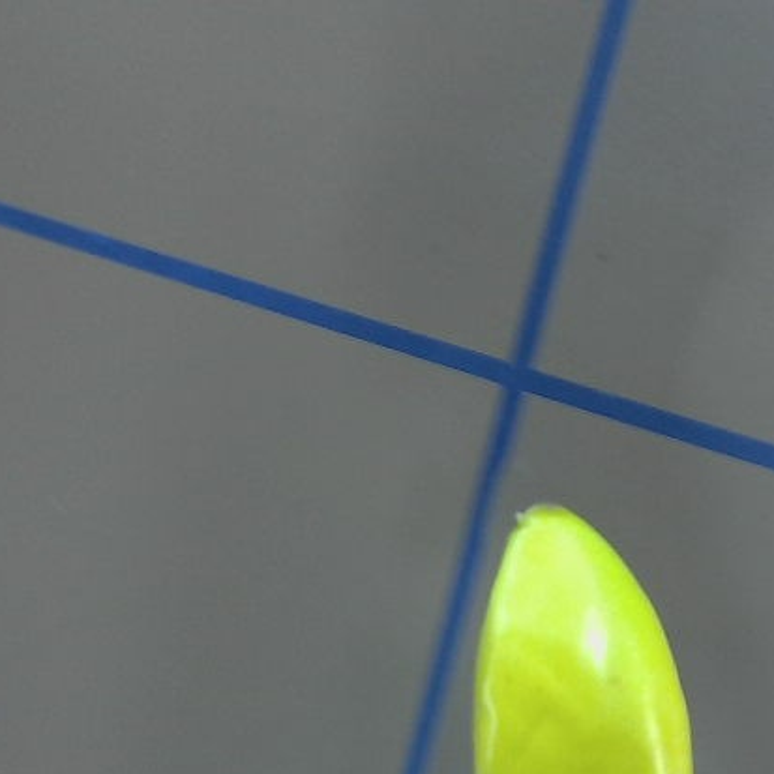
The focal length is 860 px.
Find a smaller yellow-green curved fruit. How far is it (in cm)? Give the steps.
Pixel: (581, 716)
Opposite edges: (477, 708), (683, 700)
Size in the image = sqrt((683 - 477)^2 + (708 - 700)^2) = 206 px
Physical size ≈ 3.7 cm
Depth = focal length * physical size / size in the image = 860 * 3.7 / 206 = 15.4 cm
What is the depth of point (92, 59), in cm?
39.2
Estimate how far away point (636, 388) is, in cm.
33.9
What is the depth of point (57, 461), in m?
0.413
